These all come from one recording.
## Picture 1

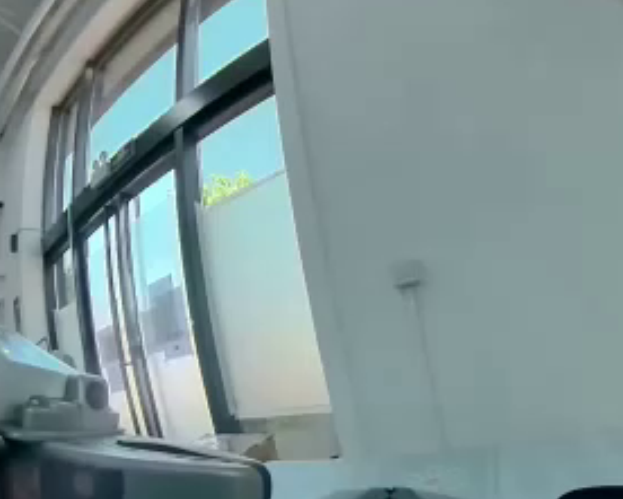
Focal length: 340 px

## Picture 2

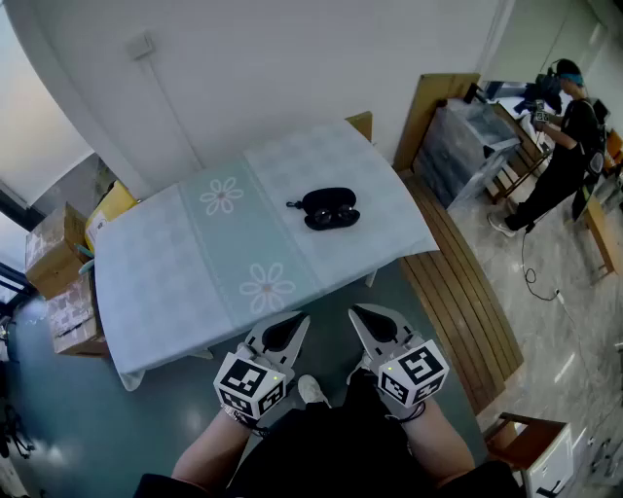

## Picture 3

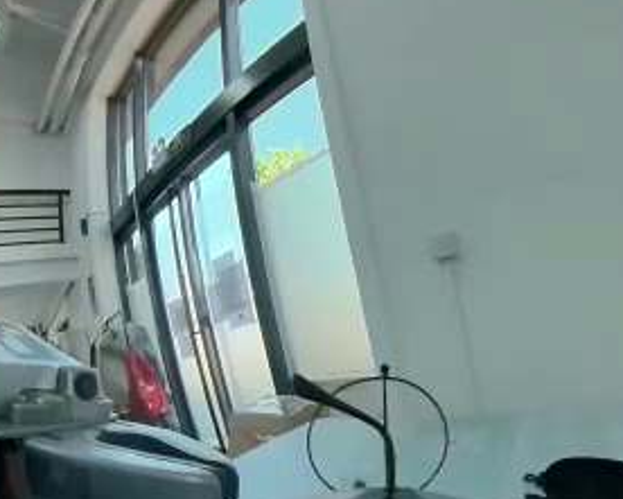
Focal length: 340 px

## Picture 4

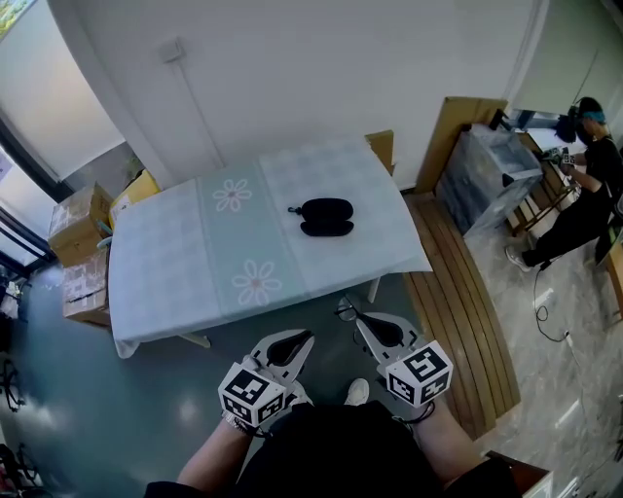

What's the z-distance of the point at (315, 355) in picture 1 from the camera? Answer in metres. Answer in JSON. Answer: {"value_m": 1.54}
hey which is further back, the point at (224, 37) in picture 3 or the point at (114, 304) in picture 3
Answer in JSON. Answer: {"value": "point at (114, 304) in picture 3"}
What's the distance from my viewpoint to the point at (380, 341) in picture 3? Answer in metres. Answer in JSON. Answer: {"value_m": 1.21}
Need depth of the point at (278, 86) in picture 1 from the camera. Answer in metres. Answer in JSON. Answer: {"value_m": 1.44}
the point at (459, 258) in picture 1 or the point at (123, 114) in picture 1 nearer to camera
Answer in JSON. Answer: {"value": "point at (459, 258) in picture 1"}
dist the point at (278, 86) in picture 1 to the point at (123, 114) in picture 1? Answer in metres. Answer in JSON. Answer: {"value_m": 2.19}
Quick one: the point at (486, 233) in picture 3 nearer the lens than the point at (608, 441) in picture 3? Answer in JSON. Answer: {"value": false}
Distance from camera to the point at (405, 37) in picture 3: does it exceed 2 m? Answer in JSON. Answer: {"value": false}
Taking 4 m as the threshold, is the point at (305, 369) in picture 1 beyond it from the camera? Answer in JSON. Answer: {"value": false}
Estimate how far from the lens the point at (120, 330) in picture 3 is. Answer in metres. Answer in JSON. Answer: {"value_m": 2.95}
